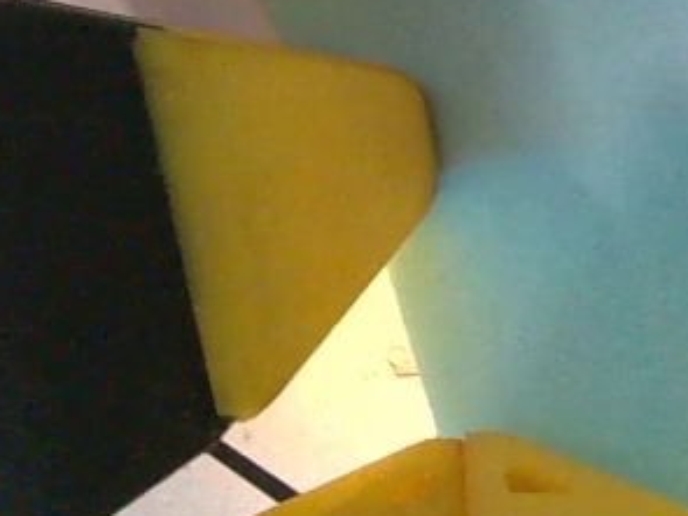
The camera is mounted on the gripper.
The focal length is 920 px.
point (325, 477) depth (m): 0.135
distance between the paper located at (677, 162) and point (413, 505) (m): 0.040
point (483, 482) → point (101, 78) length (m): 0.046
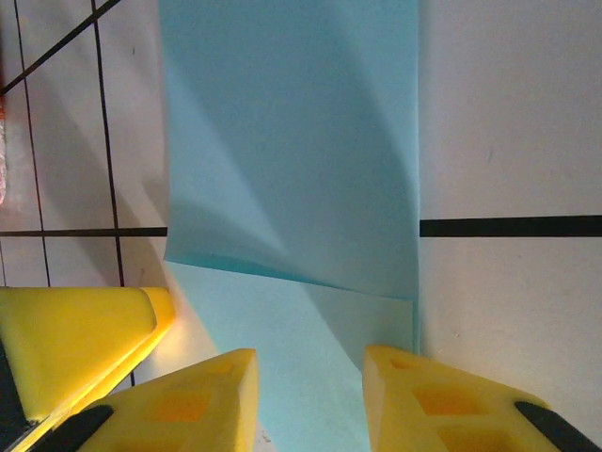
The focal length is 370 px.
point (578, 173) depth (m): 0.067
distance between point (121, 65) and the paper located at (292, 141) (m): 0.103
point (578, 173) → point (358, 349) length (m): 0.064
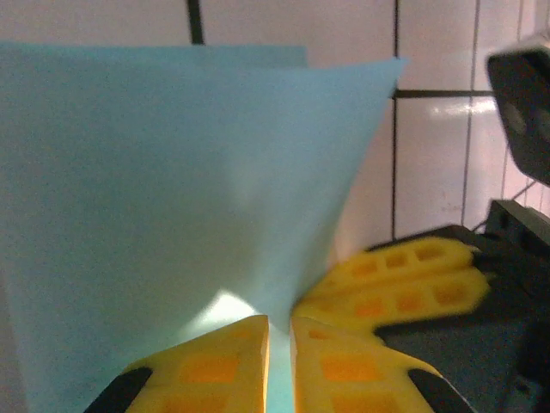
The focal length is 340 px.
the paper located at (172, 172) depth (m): 0.084
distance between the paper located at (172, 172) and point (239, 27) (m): 0.043
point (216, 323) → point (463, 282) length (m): 0.074
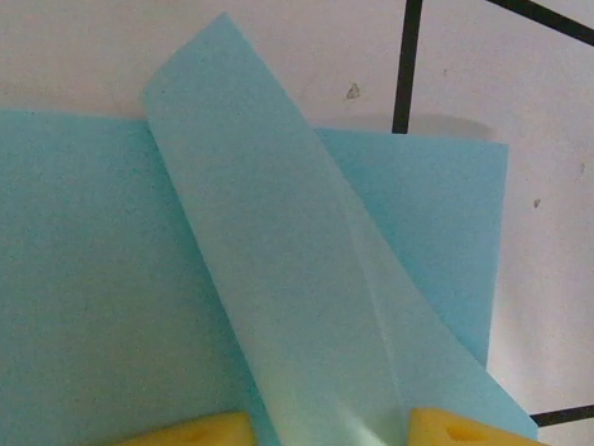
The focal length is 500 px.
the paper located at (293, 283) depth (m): 0.086
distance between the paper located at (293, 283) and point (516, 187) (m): 0.064
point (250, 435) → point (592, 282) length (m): 0.103
